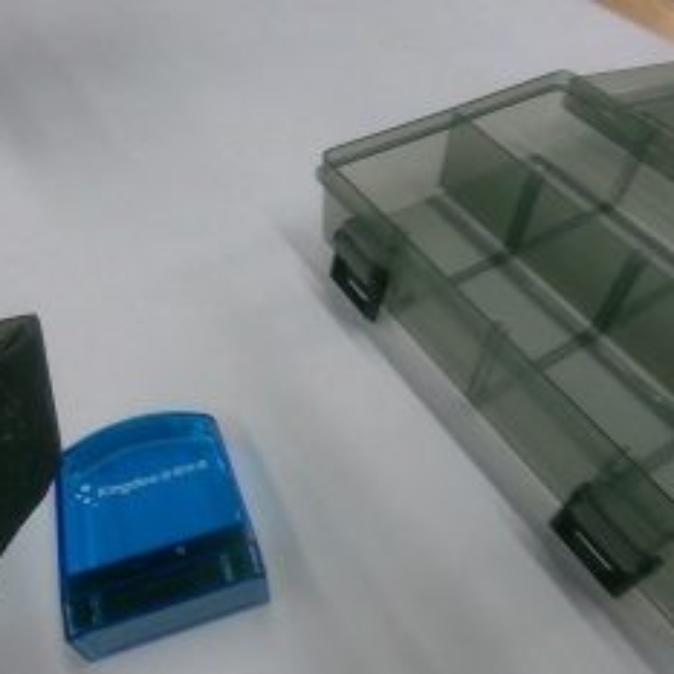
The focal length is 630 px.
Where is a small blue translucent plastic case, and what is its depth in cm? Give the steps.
Position in the image: (157, 542)
Edges: (107, 430), (175, 630)
Span in pixels = √((175 − 107)² + (630 − 430)²) = 211 px
Physical span ≈ 5.9 cm
Depth = focal length × physical span / span in pixels = 630 × 5.9 / 211 = 17.6 cm
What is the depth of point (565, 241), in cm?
23.1
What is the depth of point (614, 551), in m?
0.162
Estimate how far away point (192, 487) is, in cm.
17.3
